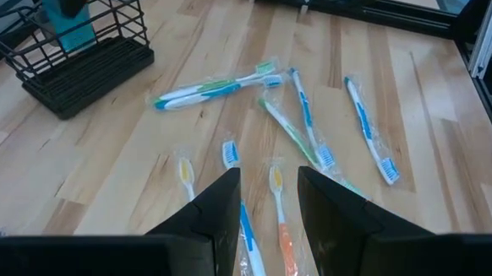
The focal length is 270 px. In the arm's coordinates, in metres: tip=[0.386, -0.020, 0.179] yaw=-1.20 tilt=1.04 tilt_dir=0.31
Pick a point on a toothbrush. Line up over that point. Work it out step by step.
Toothbrush: pixel (385, 163)
Going straight down, the gripper lands at: (238, 274)
Gap right in the picture ~ 0.176 m
Gap up in the picture ~ 0.121 m
Picture right, in the arm's axes = (cos(yaw), sin(yaw)) = (cos(-1.20), sin(-1.20)) = (0.362, -0.932)
Picture up, in the arm's axes = (-sin(yaw), cos(yaw)) = (0.932, 0.362)
Move = gap right * picture right + gap up * picture up = 0.176 * (0.362, -0.932) + 0.121 * (0.932, 0.362) = (0.176, -0.120) m
Target = tip + move = (0.386, -0.020) + (0.176, -0.120) = (0.562, -0.140) m
Length of the move = sqrt(0.176**2 + (-0.120)**2) = 0.213 m
Lined up already (within 0.02 m)? 0.213 >= 0.02, so no
